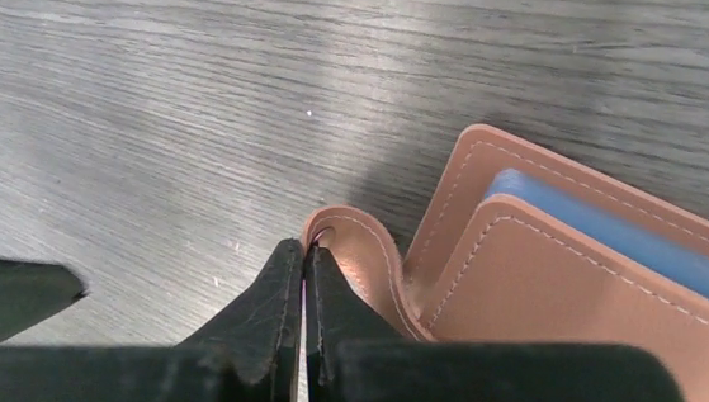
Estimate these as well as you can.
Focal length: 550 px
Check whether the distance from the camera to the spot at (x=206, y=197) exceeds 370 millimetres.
no
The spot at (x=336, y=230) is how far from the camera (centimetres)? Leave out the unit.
14.5
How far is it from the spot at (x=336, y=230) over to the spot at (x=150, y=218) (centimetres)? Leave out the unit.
9.6
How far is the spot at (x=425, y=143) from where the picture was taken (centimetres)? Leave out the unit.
13.7
